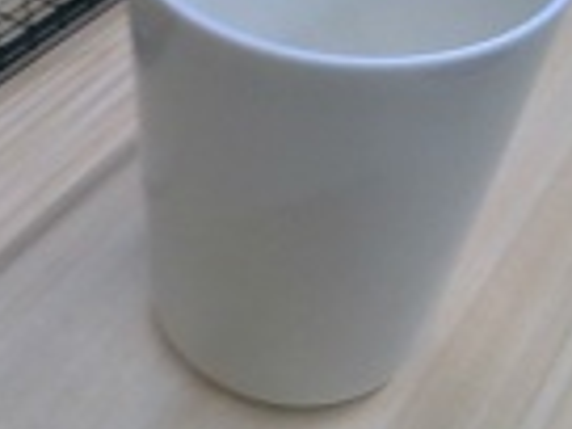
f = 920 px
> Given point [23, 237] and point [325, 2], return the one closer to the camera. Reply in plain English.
The closer one is point [325, 2].
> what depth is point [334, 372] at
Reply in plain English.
Depth: 7.4 in.
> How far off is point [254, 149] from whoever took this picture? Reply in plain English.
5.5 in from the camera.
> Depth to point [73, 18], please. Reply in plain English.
Point [73, 18] sits about 10.9 in away.
